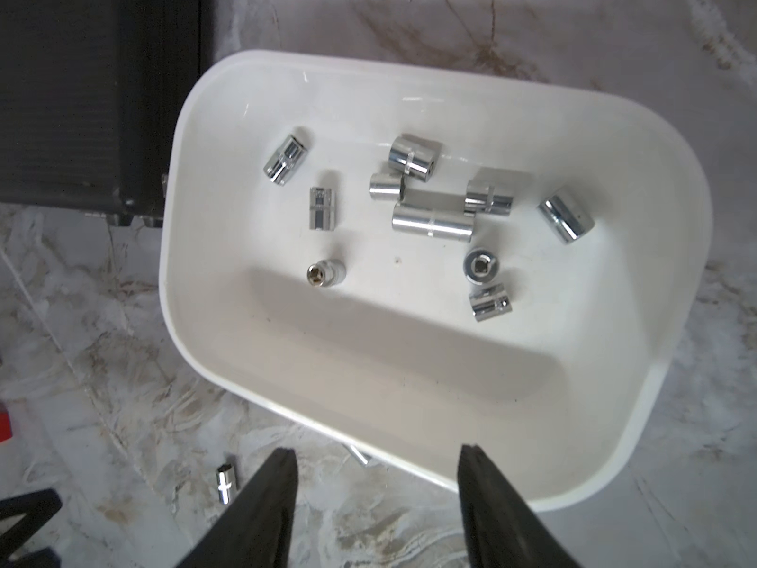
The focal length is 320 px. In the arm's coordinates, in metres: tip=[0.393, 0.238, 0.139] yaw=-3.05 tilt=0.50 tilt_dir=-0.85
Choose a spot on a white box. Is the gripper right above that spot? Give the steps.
White box: pixel (374, 374)
Going straight down, the gripper lands at: (437, 354)
Error right in the picture: about -0.039 m
Error up in the picture: about -0.014 m
Picture right, in the arm's axes = (cos(yaw), sin(yaw)) = (cos(-3.05), sin(-3.05)) = (-0.996, -0.091)
Picture up, in the arm's axes = (-sin(yaw), cos(yaw)) = (0.091, -0.996)
Move = error right * picture right + error up * picture up = -0.039 * (-0.996, -0.091) + (-0.014) * (0.091, -0.996) = (0.038, 0.017) m
Goal = tip + move = (0.393, 0.238) + (0.038, 0.017) = (0.431, 0.255) m
Length of the move = sqrt(0.038^2 + 0.017^2) = 0.042 m
Lined up (within 0.02 m)? 0.042 >= 0.02, so no
